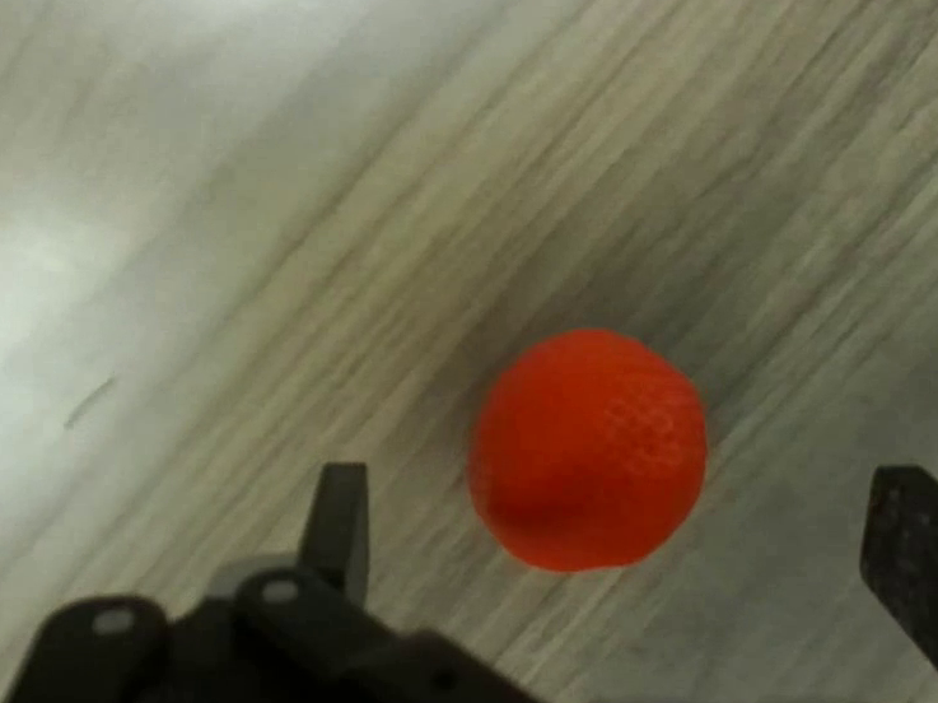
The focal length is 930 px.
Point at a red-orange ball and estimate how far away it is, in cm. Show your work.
Pixel: (589, 431)
Endpoints: (560, 571), (619, 334)
Apparent size = sqrt((619 - 560)**2 + (571 - 334)**2) = 244 px
True size ~ 4.4 cm
Depth = focal length * true size / apparent size = 930 * 4.4 / 244 = 16.8 cm
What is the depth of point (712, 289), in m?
0.191
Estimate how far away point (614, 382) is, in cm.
16.0
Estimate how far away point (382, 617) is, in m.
0.209
